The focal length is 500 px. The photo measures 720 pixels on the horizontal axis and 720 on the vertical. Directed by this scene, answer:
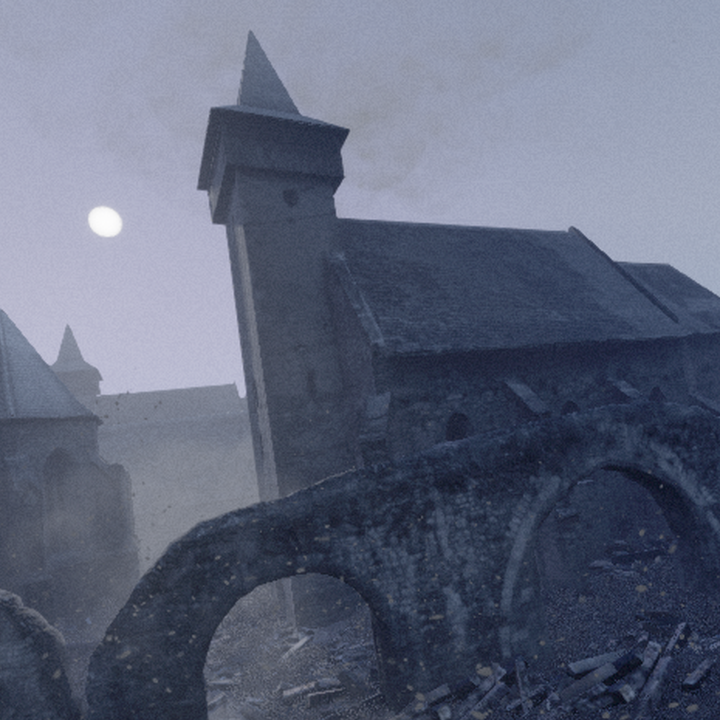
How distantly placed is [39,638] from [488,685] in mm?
7353

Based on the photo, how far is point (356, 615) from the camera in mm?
13289

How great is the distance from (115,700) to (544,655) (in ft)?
23.8

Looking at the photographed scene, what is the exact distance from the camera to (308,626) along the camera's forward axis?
44.3 ft

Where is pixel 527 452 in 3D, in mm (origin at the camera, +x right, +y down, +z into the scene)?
(3376, 1874, 9568)

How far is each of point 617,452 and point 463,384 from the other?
16.3ft

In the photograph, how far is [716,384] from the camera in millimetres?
19040

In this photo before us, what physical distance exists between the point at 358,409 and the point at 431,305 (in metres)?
4.08

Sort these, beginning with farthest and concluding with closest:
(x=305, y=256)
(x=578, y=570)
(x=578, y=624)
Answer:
(x=305, y=256) → (x=578, y=570) → (x=578, y=624)

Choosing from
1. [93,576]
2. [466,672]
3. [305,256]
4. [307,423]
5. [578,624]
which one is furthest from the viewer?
[93,576]

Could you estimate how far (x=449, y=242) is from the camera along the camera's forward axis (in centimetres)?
1951

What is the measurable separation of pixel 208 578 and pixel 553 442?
6.88 m

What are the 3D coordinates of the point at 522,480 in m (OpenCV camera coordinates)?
(3.26, 2.42, 9.47)

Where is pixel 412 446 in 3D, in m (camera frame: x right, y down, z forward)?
(1.47, 2.38, 13.29)

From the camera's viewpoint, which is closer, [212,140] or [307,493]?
[307,493]

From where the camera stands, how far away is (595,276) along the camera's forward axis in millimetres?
20186

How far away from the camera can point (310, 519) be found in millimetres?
8183

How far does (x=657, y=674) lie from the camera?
7286 millimetres

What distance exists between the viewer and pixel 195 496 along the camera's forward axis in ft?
106

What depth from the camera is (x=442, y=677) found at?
820 cm

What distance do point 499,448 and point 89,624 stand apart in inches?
621

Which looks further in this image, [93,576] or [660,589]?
[93,576]

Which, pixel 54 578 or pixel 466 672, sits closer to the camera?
pixel 466 672
